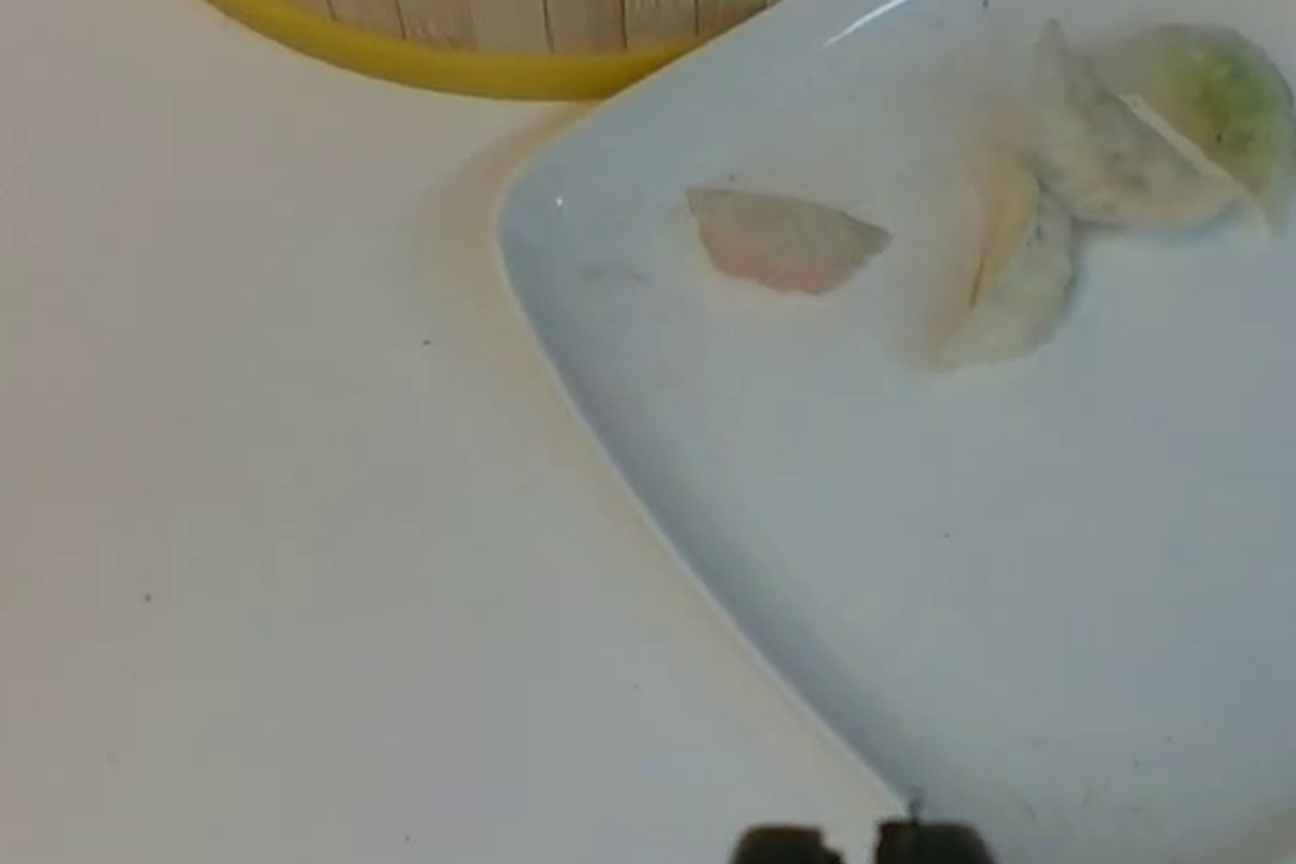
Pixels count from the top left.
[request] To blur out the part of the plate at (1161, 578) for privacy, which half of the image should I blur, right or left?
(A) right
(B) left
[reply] A
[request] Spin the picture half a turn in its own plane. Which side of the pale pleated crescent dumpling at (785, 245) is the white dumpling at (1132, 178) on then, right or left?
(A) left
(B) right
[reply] A
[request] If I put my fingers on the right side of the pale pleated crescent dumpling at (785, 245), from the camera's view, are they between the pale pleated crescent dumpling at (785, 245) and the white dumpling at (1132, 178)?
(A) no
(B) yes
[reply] B
